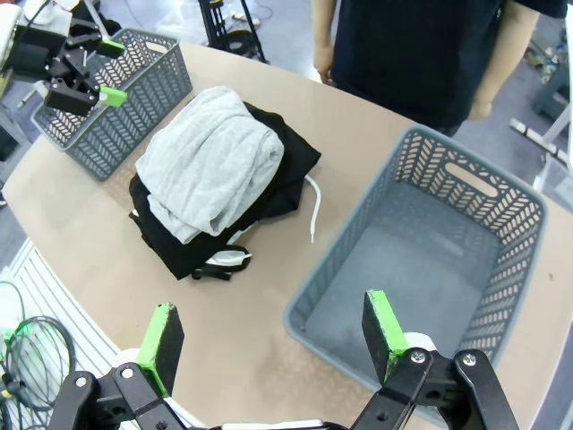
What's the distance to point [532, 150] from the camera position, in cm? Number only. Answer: 148.2
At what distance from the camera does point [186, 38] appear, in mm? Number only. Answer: 2081
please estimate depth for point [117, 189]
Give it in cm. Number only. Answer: 55.2
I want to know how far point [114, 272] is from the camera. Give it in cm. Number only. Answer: 48.5
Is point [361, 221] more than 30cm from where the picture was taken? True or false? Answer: true
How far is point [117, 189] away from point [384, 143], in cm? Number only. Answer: 48.8
